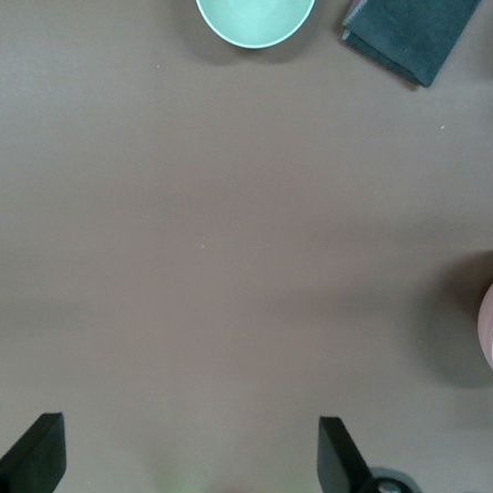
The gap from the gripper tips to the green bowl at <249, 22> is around 43.7 centimeters.
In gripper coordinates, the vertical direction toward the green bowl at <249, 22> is up.
